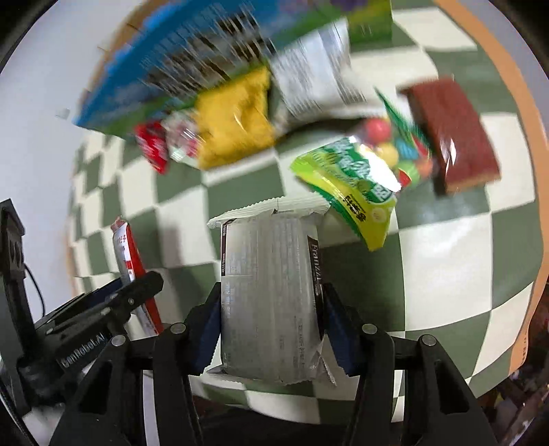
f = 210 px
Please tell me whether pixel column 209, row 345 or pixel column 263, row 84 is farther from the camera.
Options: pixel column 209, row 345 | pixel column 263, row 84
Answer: pixel column 263, row 84
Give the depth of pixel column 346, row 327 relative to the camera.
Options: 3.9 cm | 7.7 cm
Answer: 7.7 cm
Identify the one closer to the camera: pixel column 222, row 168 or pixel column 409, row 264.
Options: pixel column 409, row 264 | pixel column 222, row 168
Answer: pixel column 409, row 264
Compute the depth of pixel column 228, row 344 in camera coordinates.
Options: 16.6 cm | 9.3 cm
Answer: 9.3 cm
